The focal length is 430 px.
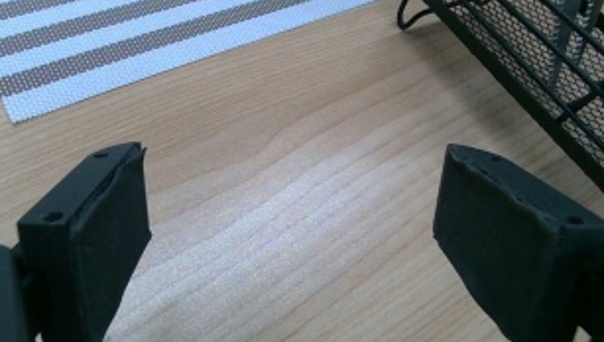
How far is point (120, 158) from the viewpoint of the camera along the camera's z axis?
0.09m

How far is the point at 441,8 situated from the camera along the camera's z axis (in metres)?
0.21

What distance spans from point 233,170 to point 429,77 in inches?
4.56

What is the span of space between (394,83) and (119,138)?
132 millimetres

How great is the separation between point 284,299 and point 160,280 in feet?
0.14

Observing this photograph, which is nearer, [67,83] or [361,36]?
[67,83]

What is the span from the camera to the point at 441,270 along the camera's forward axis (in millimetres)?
169

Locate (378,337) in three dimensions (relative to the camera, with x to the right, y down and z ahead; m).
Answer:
(0.026, 0.058, 0.150)

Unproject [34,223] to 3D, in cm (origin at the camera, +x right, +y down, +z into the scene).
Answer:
(-4.4, 0.8, 6.6)

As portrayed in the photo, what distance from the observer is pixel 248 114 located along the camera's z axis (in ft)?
0.61

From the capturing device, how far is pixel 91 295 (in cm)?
7.3

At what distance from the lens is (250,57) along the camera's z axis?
20.5 cm

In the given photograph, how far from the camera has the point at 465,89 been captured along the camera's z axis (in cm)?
22.4

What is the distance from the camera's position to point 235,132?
0.18m

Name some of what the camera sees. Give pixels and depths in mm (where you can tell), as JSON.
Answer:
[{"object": "black wire basket", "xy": [528, 50]}, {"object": "striped placemat", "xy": [174, 8], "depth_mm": 211}]

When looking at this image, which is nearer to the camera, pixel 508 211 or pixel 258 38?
pixel 508 211

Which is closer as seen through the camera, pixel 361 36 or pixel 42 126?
pixel 42 126

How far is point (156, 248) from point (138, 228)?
0.177 feet
